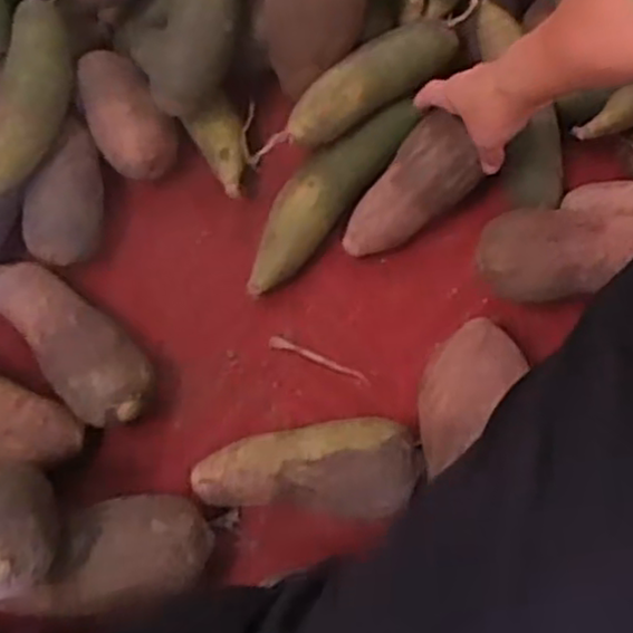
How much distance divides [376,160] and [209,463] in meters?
0.300

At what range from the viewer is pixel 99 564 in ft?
1.930

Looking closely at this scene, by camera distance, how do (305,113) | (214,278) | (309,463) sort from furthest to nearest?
(214,278)
(305,113)
(309,463)

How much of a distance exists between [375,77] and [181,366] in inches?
12.10

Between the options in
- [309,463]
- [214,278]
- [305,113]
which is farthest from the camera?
[214,278]

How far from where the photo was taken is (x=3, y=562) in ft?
1.710

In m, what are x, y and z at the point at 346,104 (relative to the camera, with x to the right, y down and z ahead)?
(0.027, -0.186, 0.677)

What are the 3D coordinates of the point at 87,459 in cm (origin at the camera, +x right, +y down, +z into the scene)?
(-18.8, 11.8, 68.8)

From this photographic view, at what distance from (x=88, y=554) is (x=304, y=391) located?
0.675 ft

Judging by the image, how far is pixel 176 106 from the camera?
27.35 inches

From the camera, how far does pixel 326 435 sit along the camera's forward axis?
0.604m

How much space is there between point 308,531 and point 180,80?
0.393m

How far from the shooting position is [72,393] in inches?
25.21

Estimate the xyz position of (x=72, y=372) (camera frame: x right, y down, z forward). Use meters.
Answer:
(-0.188, 0.042, 0.641)

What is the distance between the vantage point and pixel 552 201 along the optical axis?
660 millimetres

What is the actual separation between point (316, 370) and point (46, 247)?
25.6cm

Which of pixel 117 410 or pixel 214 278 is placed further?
pixel 214 278

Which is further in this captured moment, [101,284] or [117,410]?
[101,284]

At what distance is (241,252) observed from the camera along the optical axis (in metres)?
0.738

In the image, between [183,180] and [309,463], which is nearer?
[309,463]

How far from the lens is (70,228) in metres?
0.696

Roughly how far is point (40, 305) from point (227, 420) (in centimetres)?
18.1

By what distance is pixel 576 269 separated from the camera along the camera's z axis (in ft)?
1.980
